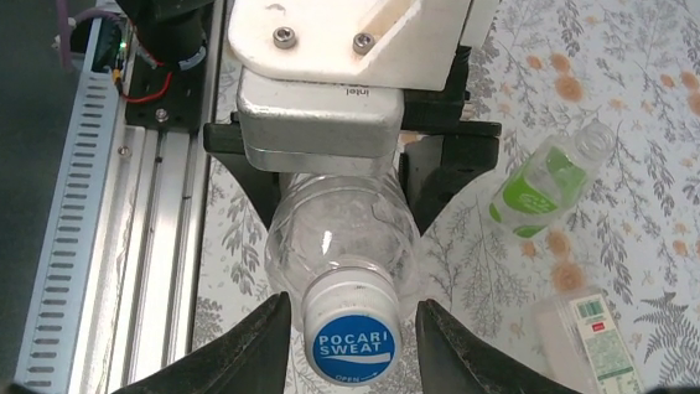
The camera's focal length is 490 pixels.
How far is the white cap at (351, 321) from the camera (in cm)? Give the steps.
Physical span ≈ 3.5 cm
Opposite edges: (348, 268), (355, 384)
Span in the image = √((355 − 348)² + (384 − 268)²) = 116 px
Distance from the camera = focal length × physical span / span in the image = 490 × 3.5 / 116 = 14.8 cm
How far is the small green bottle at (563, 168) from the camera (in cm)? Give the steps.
Physical span ≈ 13.5 cm
Opposite edges: (504, 226), (607, 127)
Span in the image = √((607 − 504)² + (226 − 127)²) = 143 px
Distance from the camera = focal length × physical span / span in the image = 490 × 13.5 / 143 = 46.3 cm
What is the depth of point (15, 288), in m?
0.408
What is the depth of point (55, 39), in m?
0.496
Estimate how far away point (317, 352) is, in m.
0.142
